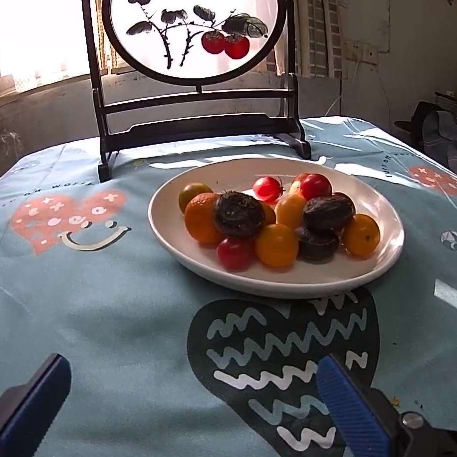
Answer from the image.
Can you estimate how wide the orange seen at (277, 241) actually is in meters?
0.036 m
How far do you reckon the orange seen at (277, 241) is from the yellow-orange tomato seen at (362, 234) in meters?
0.079 m
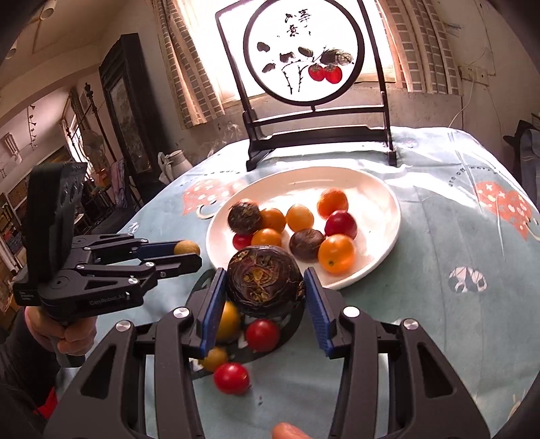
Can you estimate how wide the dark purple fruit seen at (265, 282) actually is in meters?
0.041 m
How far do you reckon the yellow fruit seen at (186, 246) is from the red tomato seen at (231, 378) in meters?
0.126 m
